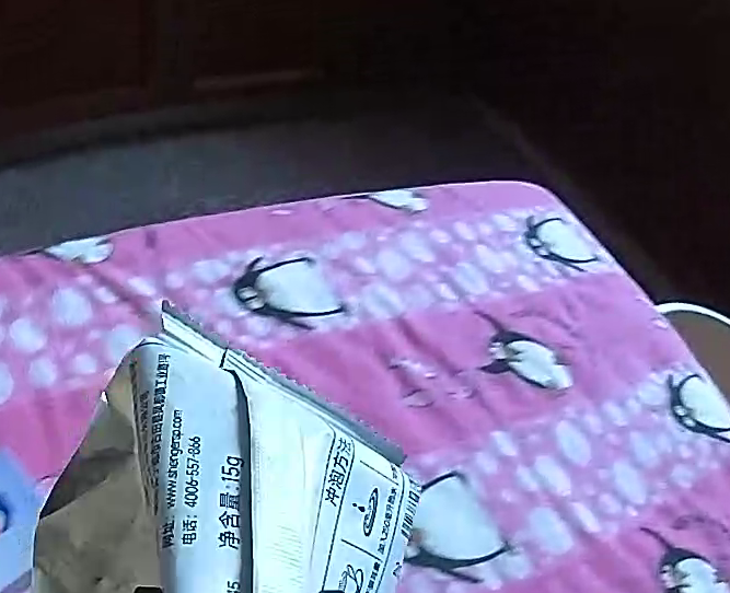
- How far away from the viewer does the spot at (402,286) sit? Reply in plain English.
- From the lens, the spot at (402,286) is about 14.0 inches away.
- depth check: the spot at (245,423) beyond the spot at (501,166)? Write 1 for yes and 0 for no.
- 0
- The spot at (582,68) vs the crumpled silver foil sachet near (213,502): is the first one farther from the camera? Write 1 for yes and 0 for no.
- 1
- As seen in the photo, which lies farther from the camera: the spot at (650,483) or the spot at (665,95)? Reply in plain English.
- Between the spot at (650,483) and the spot at (665,95), the object deeper in the scene is the spot at (665,95).
